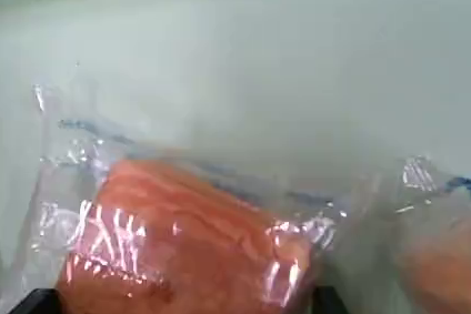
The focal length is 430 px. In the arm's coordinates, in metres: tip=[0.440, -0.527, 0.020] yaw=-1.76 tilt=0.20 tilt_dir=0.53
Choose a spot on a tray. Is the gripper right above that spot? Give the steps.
Tray: pixel (309, 57)
Going straight down, the gripper lands at: (187, 292)
Gap right in the image ≈ 0.045 m
Gap up in the image ≈ 0.088 m
Image right, in the arm's axes = (cos(yaw), sin(yaw)) = (cos(-1.76), sin(-1.76)) = (-0.188, -0.982)
Image up, in the arm's axes = (-sin(yaw), cos(yaw)) = (0.982, -0.188)
Move = gap right * image right + gap up * image up = 0.045 * (-0.188, -0.982) + 0.088 * (0.982, -0.188) = (0.078, -0.061) m
Goal = tip + move = (0.440, -0.527) + (0.078, -0.061) = (0.518, -0.588) m
Length of the move = sqrt(0.078^2 + (-0.061)^2) = 0.099 m
Lined up (within 0.02 m)? 0.099 >= 0.02, so no
